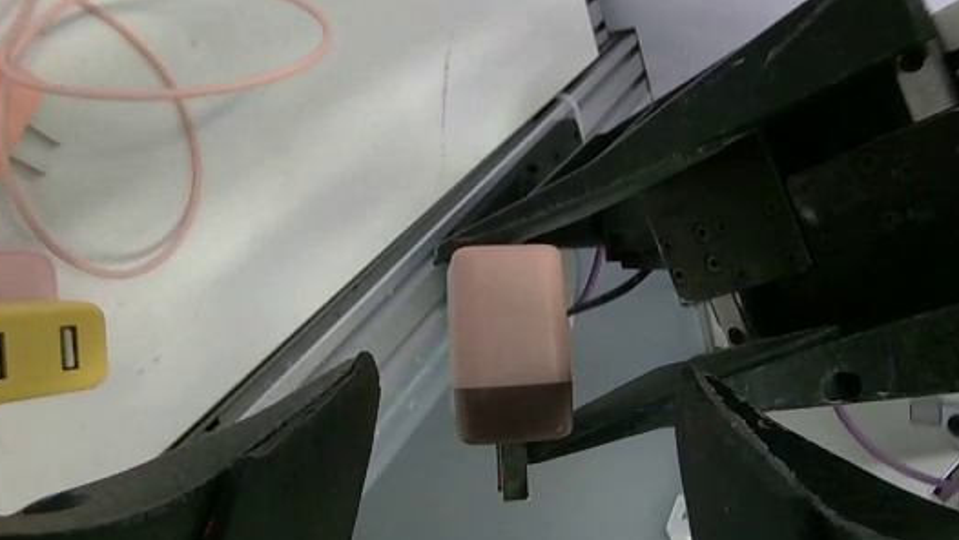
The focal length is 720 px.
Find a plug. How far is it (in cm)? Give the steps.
Pixel: (42, 347)
Edge pixels: (37, 301), (40, 396)
Span in the image = √((40 - 37)² + (396 - 301)²) = 95 px
Physical span ≈ 2.6 cm
Distance = focal length · physical span / span in the image = 720 · 2.6 / 95 = 19.7 cm
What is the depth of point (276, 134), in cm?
34.8
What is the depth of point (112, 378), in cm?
27.9
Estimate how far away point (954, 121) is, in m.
0.155
